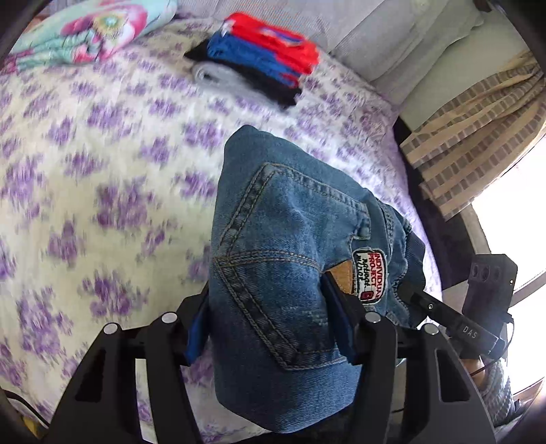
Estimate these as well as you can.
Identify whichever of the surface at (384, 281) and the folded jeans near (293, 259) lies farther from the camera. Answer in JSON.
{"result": "surface at (384, 281)"}
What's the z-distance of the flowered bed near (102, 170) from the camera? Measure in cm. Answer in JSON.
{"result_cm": 17.5}
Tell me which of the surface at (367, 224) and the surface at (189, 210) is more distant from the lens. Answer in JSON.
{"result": "surface at (189, 210)"}
